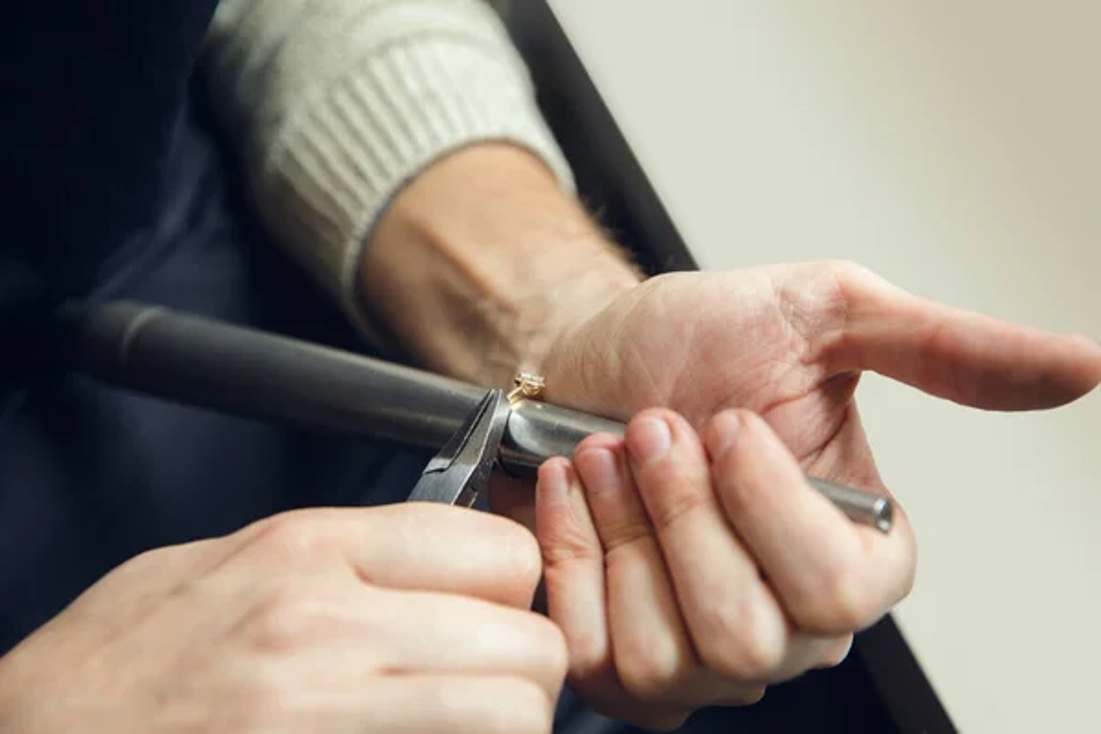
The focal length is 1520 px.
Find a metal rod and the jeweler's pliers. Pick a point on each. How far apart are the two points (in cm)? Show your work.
Metal rod: pixel (331, 389), depth ≈ 38.6 cm
Jeweler's pliers: pixel (467, 455), depth ≈ 34.4 cm
Gap across the image ≈ 3.9 cm
Depth gap = 38.6 - 34.4 = 4.2 cm
Straight-line distance = √(gap across the image² + depth gap²) = √(3.9² + 4.2²) = 5.7 cm
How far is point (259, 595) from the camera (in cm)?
30.0
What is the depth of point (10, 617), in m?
0.39
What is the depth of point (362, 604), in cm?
29.5
